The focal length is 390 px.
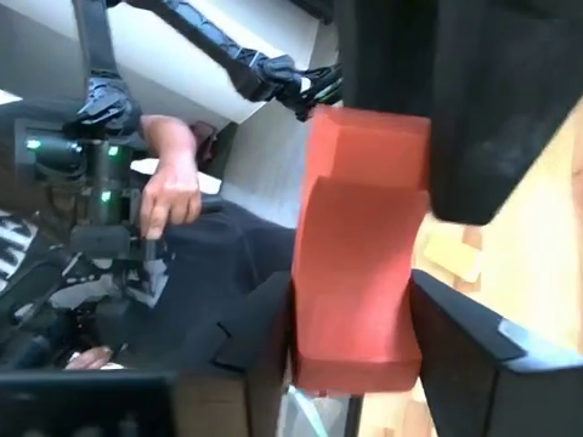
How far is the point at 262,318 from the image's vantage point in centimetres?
7.7

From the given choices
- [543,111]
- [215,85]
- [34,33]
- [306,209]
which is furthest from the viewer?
[215,85]

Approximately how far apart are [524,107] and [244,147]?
12.733 feet

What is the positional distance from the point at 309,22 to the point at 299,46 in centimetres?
21.3

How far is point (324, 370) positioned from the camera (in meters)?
0.091

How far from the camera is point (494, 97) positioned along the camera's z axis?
0.201ft

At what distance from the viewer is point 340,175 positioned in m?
0.074

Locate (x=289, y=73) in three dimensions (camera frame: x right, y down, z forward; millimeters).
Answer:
(-2, -267, 726)

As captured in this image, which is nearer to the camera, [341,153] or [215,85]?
[341,153]

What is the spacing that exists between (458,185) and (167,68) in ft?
12.106

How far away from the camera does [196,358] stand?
0.062 m

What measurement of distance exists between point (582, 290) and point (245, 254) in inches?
17.51

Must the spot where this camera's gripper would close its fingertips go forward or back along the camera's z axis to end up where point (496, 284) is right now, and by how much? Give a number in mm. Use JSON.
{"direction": "forward", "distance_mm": 240}

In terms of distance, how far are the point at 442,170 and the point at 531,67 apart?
0.068 ft

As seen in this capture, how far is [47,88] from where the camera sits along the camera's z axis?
116.95 inches

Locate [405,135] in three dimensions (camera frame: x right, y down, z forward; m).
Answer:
(0.021, -0.015, 0.071)

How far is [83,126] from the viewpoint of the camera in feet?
1.463

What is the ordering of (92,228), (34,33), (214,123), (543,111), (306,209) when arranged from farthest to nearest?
(214,123) → (34,33) → (92,228) → (306,209) → (543,111)

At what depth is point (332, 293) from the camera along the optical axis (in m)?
0.094

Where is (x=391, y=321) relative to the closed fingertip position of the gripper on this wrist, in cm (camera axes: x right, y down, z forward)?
(0.8, 0.6, -1.6)

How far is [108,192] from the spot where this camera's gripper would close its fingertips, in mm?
410

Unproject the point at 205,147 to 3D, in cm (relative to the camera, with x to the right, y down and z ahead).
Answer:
(-82.5, -69.0, 387.8)

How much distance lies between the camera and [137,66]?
331.9cm

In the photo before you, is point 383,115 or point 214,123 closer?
point 383,115

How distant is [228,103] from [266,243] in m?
3.349

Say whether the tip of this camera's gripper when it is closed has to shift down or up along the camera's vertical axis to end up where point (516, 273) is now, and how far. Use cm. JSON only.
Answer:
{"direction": "down", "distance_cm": 3.0}

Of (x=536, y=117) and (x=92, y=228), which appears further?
(x=92, y=228)
